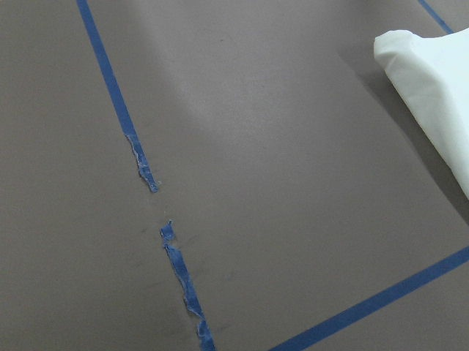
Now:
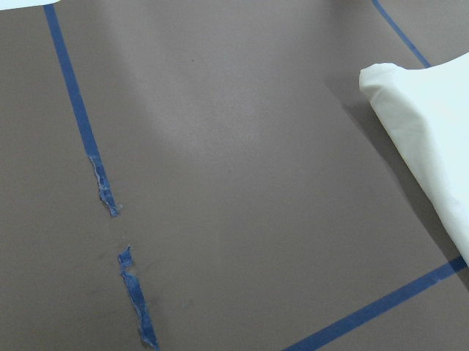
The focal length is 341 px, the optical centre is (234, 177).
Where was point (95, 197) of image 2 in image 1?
[135, 174]
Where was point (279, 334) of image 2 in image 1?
[320, 304]
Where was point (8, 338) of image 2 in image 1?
[60, 308]
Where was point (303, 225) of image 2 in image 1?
[338, 200]
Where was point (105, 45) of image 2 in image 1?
[135, 27]
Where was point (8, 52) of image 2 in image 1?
[41, 35]
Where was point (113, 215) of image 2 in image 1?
[153, 191]
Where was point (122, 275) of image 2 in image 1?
[165, 248]
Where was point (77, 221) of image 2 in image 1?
[118, 197]
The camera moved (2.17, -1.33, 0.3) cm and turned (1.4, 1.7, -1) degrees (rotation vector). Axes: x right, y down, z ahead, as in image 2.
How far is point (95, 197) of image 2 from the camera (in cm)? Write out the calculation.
Same point in image 1: (135, 174)
Lens distortion: small
Without the rotation = (135, 174) rotated by (-1.4, -1.7, 1) degrees = (124, 181)
Parallax in x = 124 - 95 = 29 px
Pixels from centre = 124 - 234 = -110 px
Depth = (focal length · move right - pixels from centre · move ahead) / parallax = (341 · 2.17 - (-110) · 0.3) / 29 = (739.97 - (-33)) / 29 = 772.97 / 29 = 26.7 cm
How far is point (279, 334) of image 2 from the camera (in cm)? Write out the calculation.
Same point in image 1: (320, 304)
Lens distortion: small
Without the rotation = (320, 304) rotated by (-1.4, -1.7, 1) degrees = (308, 314)
Parallax in x = 308 - 279 = 29 px
Pixels from centre = 308 - 234 = 74 px
Depth = (focal length · move right - pixels from centre · move ahead) / parallax = (341 · 2.17 - 74 · 0.3) / 29 = (739.97 - 22.2) / 29 = 717.77 / 29 = 24.8 cm
